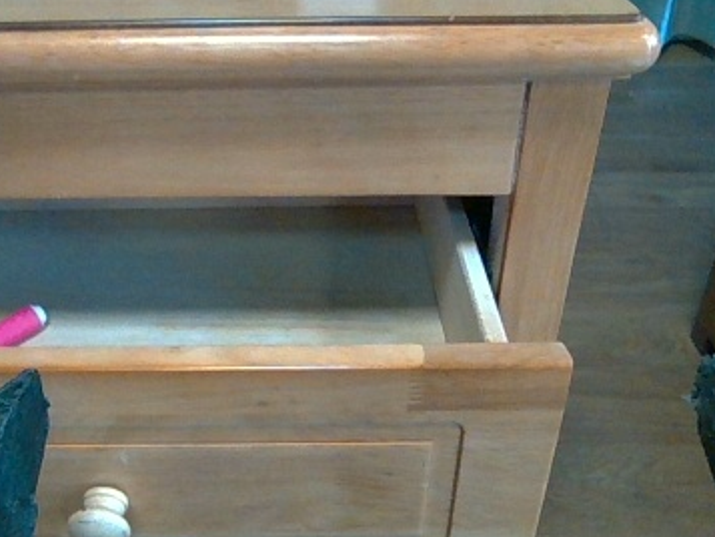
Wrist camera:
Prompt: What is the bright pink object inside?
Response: The open drawer.

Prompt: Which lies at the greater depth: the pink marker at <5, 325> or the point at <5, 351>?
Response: The pink marker at <5, 325>

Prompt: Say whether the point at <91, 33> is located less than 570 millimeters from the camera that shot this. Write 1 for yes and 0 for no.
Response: 1

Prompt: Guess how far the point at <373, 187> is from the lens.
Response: Roughly 388 millimeters

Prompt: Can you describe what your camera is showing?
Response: My camera shows a light wooden piece of furniture with an open drawer holding a pink object with a white tip, standing on a wood-look floor, with dark gripper fingers at the edges of the view.

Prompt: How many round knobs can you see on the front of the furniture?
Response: I can see one round knob.

